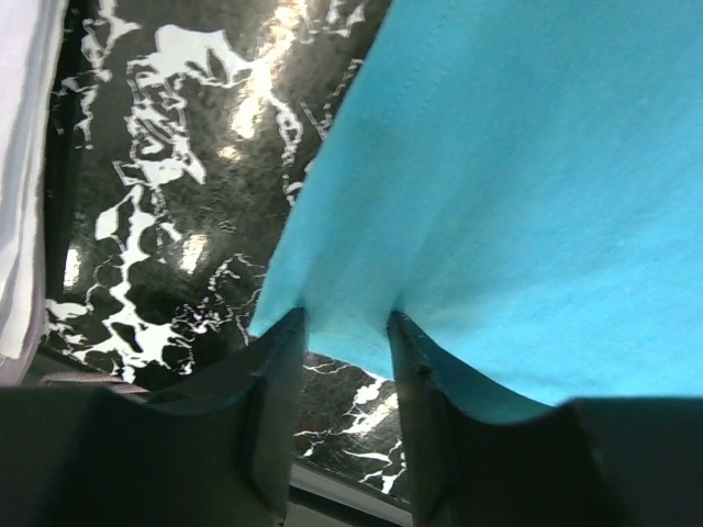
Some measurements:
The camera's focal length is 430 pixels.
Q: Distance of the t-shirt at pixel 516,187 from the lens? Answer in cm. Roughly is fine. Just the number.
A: 12
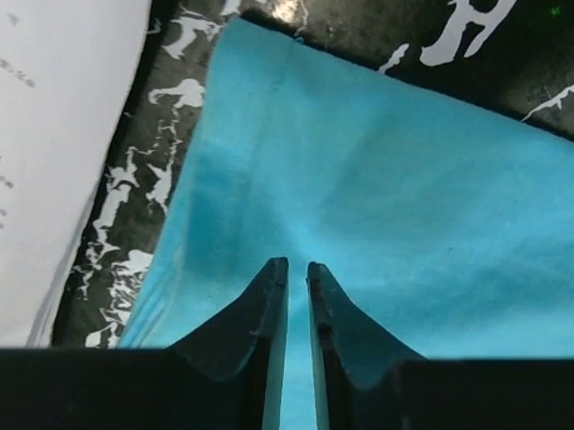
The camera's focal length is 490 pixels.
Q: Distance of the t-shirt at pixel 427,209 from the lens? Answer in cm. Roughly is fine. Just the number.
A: 15
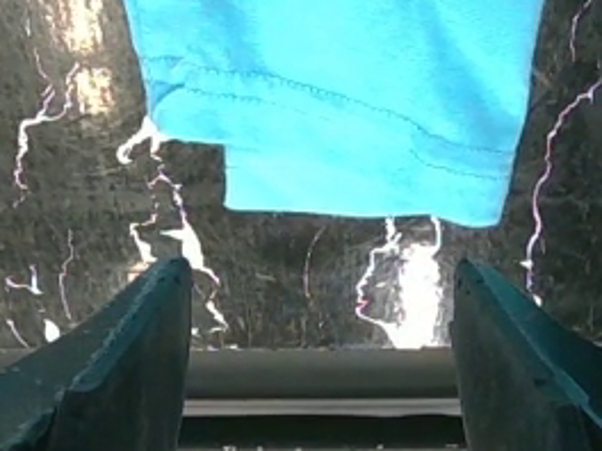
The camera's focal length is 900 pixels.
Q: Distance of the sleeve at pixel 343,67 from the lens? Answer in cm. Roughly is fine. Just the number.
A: 21
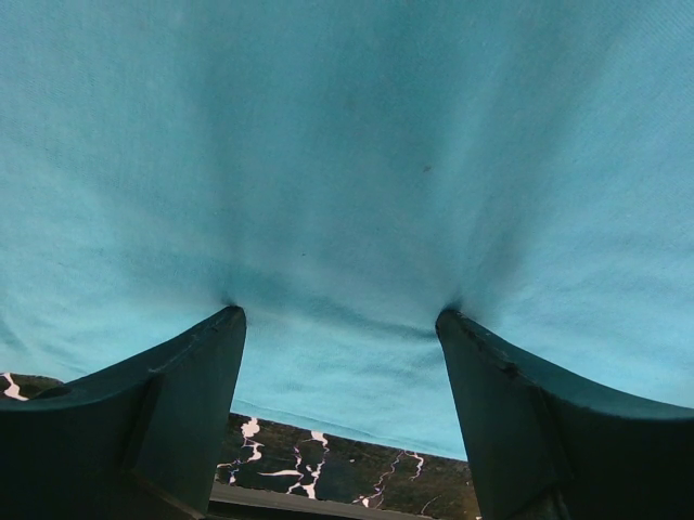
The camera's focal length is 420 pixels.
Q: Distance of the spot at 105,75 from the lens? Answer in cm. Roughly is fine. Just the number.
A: 10
